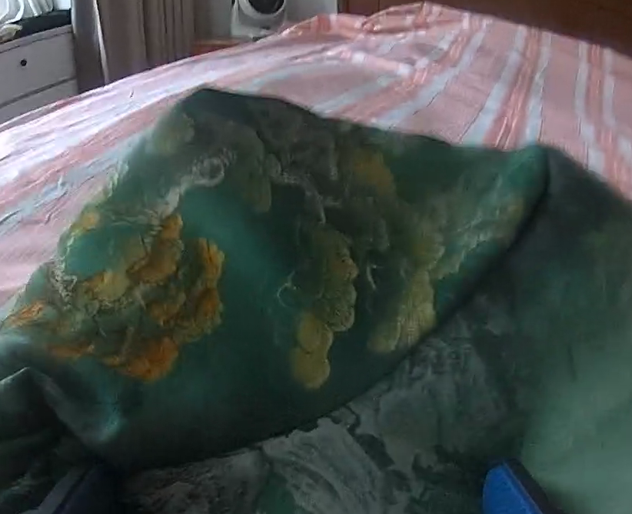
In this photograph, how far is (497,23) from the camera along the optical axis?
4.151 ft

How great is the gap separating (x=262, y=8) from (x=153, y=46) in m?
0.48

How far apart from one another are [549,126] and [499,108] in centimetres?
9.3

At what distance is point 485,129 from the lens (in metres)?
0.64

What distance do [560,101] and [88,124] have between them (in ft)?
3.04

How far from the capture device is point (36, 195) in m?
0.38

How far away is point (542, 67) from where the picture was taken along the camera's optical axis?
109.3 cm

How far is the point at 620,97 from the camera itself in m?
1.01

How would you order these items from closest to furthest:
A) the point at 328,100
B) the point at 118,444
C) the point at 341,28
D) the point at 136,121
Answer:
the point at 118,444 → the point at 136,121 → the point at 328,100 → the point at 341,28

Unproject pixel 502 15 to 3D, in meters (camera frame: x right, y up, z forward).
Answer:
(0.610, 0.818, 1.349)

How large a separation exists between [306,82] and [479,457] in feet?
2.29

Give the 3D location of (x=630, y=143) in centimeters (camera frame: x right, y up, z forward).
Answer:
(60.7, 24.3, 76.6)

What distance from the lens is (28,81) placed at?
1.45 m

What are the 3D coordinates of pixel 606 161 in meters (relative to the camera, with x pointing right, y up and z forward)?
(0.447, 0.163, 0.632)

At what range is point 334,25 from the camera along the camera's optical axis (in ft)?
4.62

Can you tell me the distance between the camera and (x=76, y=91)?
5.461 ft

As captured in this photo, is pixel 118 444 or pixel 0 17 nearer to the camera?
pixel 118 444

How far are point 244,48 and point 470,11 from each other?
0.83 meters

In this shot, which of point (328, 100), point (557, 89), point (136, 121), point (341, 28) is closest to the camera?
point (136, 121)

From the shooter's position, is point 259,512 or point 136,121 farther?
point 136,121

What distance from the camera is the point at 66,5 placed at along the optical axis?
153.8 cm

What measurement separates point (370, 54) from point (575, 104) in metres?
0.48
